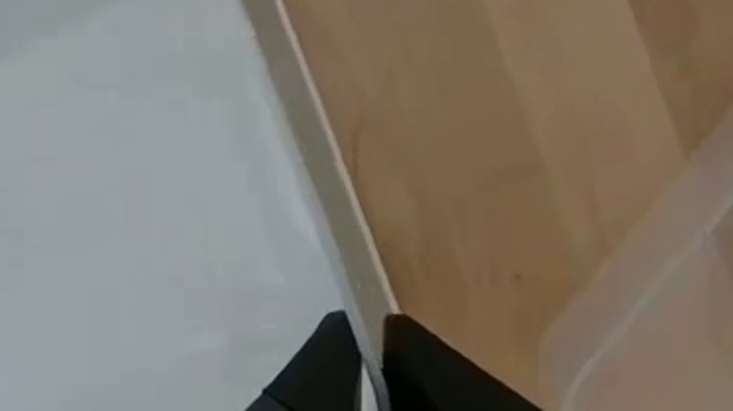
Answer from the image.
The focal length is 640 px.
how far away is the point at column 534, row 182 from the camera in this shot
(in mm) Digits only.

236

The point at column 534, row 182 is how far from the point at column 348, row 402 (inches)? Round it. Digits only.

7

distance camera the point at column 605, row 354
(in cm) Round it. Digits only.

23

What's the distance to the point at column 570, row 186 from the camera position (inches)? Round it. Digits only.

9

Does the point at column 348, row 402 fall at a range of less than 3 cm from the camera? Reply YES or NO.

NO

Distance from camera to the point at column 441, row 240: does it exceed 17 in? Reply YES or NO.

NO

